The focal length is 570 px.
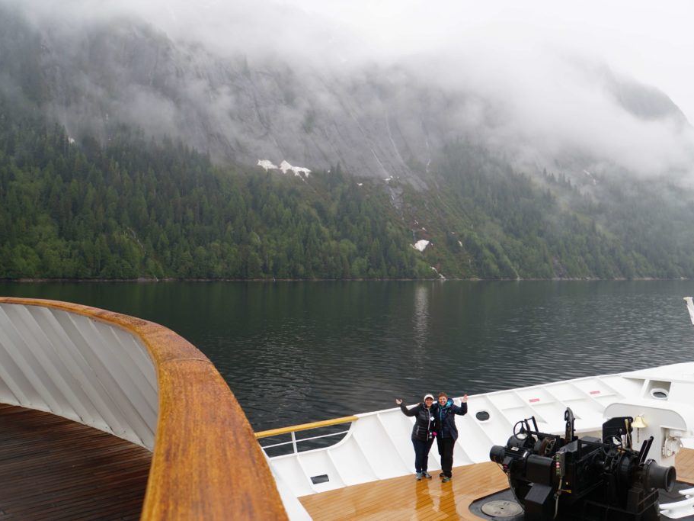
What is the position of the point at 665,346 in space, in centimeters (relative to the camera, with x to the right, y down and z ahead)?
(3144, 852, 5535)

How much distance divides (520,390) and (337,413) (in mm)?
16133

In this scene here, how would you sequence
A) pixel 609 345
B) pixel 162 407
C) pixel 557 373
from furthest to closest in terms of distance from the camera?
pixel 609 345 > pixel 557 373 > pixel 162 407

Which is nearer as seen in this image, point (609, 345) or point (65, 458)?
point (65, 458)

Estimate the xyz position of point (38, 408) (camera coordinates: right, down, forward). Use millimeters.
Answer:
(-4932, 2370, 9278)

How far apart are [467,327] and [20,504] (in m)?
64.9

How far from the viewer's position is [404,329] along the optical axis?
212 feet

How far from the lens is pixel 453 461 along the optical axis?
12673mm

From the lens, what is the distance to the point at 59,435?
8.03 meters

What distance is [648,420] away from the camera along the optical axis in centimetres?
1087

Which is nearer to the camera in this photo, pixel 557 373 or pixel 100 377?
pixel 100 377

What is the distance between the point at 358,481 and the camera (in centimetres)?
1158

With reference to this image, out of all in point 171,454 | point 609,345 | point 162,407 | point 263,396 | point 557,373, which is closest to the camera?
point 171,454

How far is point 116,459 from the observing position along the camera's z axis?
713 cm

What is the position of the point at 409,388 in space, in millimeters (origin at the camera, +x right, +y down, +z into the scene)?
(4006, 8203, 36360)

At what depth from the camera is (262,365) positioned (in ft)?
140

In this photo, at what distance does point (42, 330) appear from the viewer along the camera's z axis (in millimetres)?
8038

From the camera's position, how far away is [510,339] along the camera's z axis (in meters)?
58.5

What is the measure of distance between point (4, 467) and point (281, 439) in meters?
20.6

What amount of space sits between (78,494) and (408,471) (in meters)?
7.56

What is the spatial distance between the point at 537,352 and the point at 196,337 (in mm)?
31546

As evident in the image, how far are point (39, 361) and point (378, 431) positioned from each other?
7.29 m

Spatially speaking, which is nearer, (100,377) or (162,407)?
(162,407)
